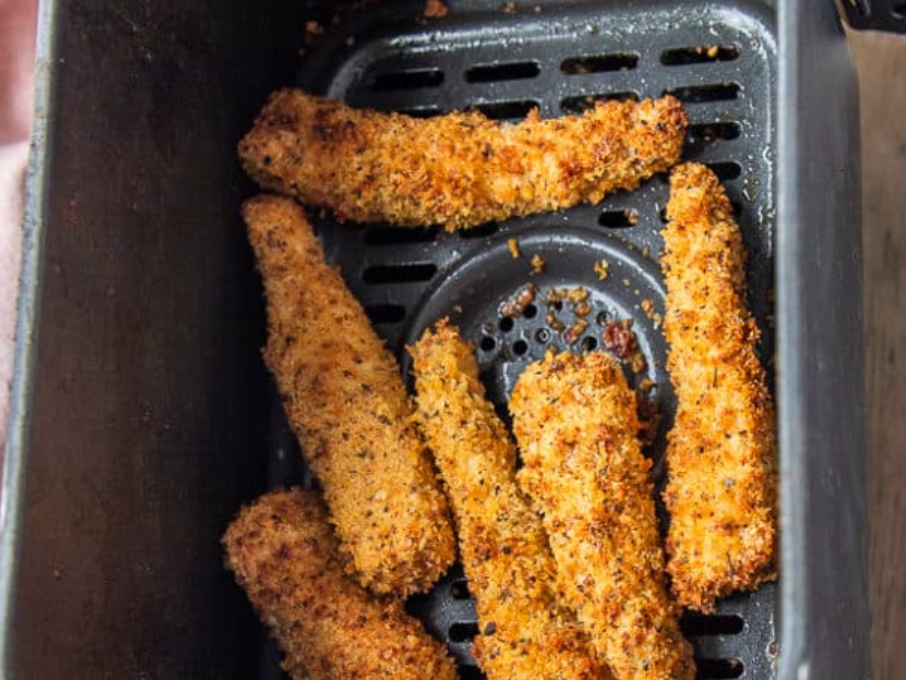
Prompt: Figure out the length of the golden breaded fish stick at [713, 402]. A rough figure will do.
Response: 10 cm

